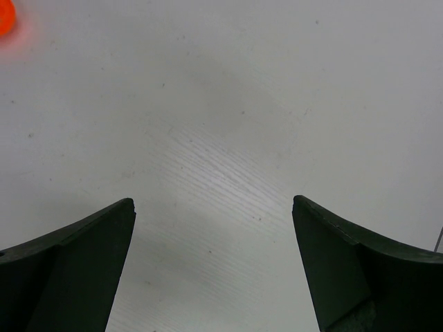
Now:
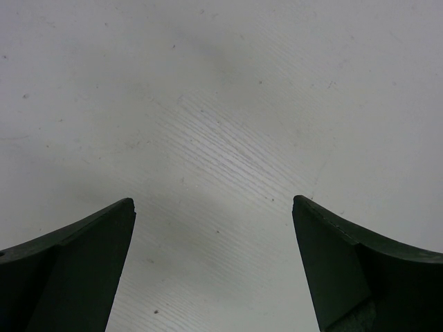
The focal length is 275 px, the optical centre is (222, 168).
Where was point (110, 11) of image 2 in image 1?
[106, 57]
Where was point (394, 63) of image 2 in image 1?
[363, 89]
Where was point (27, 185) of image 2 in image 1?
[31, 216]
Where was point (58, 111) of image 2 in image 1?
[60, 147]
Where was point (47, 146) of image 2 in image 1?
[50, 179]
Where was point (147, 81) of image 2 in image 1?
[140, 117]
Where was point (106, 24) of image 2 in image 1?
[102, 68]
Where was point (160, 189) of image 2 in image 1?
[154, 214]
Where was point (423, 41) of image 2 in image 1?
[387, 69]
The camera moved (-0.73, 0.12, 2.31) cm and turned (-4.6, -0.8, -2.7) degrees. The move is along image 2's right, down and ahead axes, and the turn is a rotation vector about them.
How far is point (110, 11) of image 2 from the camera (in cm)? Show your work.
Match in image 1: (106, 57)
Lens distortion: small
Corrected for the turn = (106, 57) rotated by (4.6, 0.8, 2.7) degrees = (112, 26)
Shift in y = 26 - 11 = 15 px
Pixels from centre = 26 - 168 = -142 px
Depth = (focal length · move down - pixels from centre · move ahead) / shift = (275 · 0.12 - (-142) · 2.31) / 15 = (33 - (-328.02)) / 15 = 361.02 / 15 = 24.1 cm
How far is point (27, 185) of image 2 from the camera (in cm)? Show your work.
Match in image 1: (31, 216)
Lens distortion: small
Corrected for the turn = (31, 216) rotated by (4.6, 0.8, 2.7) degrees = (37, 184)
Shift in x = 37 - 27 = 10 px
Pixels from centre = 37 - 222 = -185 px
Depth = (focal length · move right - pixels from centre · move ahead) / shift = (275 · (-0.73) - (-185) · 2.31) / 10 = (-200.75 - (-427.35)) / 10 = 226.6 / 10 = 22.7 cm
